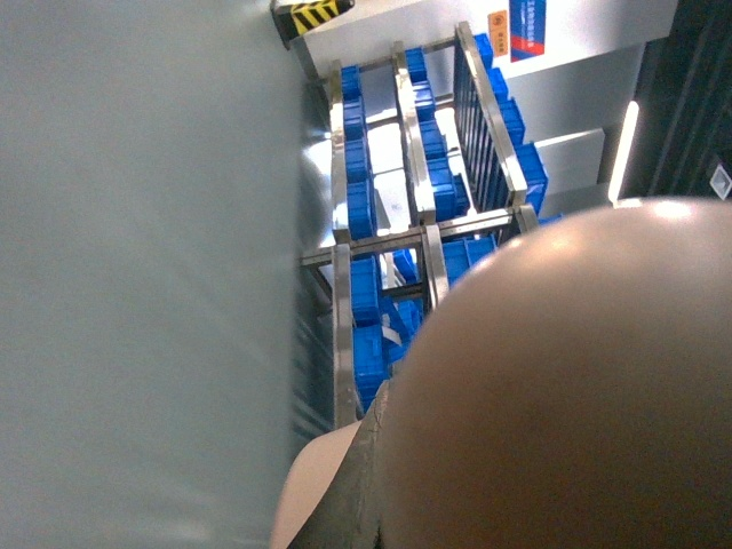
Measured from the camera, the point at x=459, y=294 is 0.07m away.
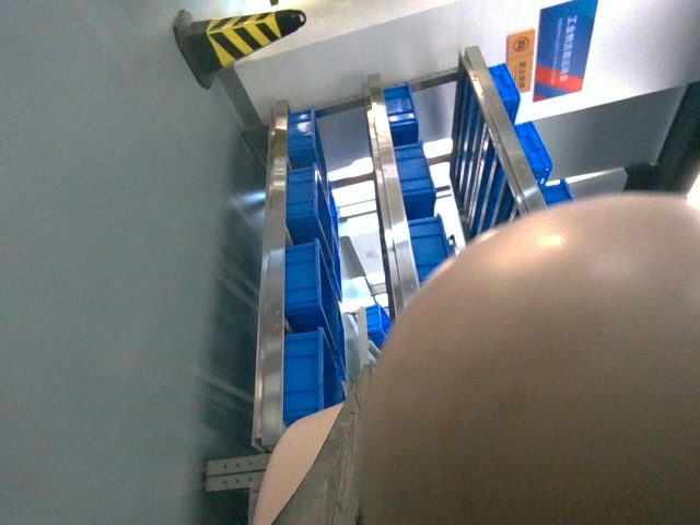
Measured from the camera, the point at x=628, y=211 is 0.06m away.
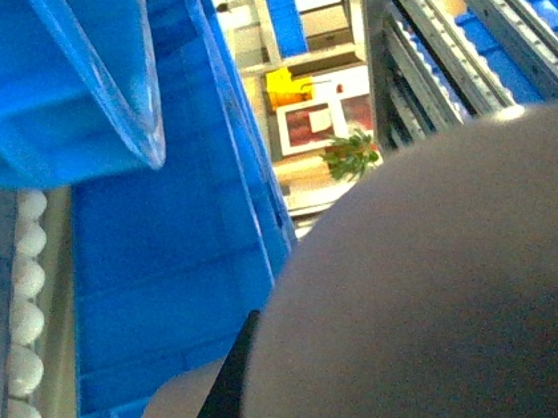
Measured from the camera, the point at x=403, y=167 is 0.08m away.
